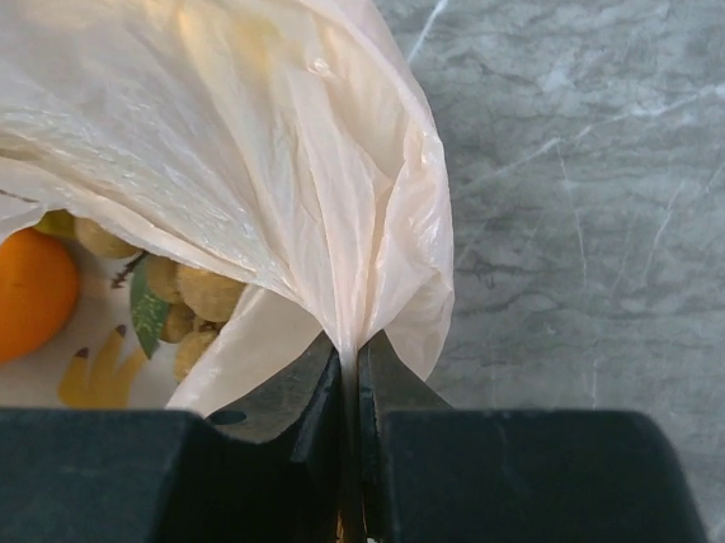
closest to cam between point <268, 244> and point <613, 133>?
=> point <268, 244>
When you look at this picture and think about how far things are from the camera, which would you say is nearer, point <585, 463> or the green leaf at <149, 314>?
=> point <585, 463>
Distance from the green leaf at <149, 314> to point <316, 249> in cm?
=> 12.9
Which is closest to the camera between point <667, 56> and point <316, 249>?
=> point <316, 249>
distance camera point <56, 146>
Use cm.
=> 16.2
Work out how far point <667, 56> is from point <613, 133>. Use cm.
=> 4.2
